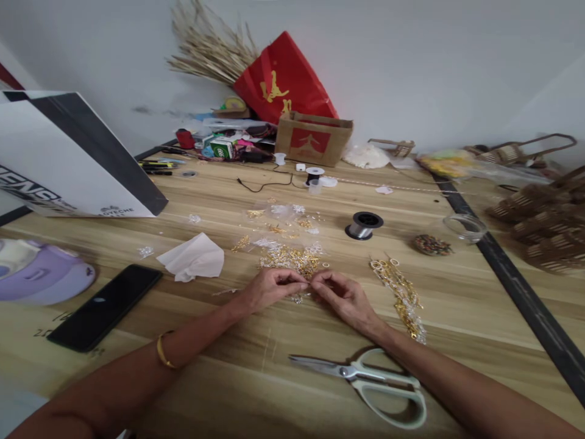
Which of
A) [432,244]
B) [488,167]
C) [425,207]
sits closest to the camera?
[432,244]

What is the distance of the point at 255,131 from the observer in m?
0.805

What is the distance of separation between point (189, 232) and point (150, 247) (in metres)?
0.090

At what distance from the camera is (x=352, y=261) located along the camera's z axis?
1.358 ft

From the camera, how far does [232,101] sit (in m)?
0.814

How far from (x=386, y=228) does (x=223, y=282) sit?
0.438 meters

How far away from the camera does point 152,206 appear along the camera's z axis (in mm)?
471

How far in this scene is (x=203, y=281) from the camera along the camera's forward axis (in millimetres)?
351

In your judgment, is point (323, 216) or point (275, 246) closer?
point (275, 246)

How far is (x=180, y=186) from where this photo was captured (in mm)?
596

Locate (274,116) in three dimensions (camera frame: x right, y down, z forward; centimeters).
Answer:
(-7.7, -55.8, 78.8)

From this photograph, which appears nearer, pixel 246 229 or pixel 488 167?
pixel 246 229

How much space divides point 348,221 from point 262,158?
480 millimetres

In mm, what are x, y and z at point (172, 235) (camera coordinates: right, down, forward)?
(-290, 51, 434)

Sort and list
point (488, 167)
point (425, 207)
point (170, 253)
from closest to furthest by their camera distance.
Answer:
point (170, 253) < point (425, 207) < point (488, 167)

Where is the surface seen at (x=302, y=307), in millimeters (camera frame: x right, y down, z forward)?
(17, 203, 327)

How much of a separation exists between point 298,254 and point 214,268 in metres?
0.180

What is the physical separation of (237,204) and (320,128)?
0.443 m

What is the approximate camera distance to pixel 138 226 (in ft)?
1.488

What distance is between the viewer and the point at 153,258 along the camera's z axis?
38.3 centimetres

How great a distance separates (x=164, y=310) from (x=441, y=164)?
1.015 meters

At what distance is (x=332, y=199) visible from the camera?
60.3 centimetres
